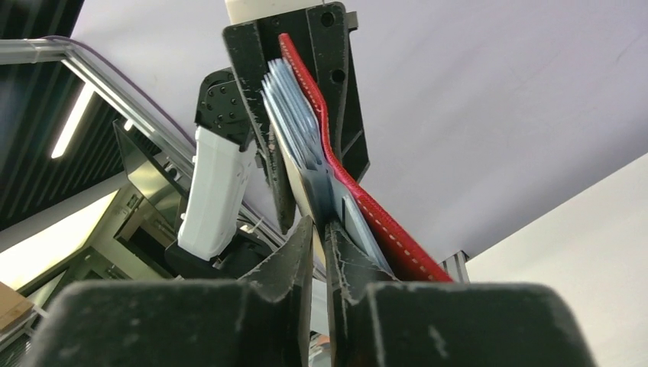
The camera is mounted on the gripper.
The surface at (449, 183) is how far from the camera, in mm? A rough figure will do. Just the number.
655

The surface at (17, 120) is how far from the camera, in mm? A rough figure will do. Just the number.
2428

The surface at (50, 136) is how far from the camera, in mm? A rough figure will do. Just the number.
2831

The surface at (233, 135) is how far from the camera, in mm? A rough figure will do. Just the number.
322

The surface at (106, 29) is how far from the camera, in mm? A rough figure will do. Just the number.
673

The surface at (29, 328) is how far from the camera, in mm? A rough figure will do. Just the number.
2925

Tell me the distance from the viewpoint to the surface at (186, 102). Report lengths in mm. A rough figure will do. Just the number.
705

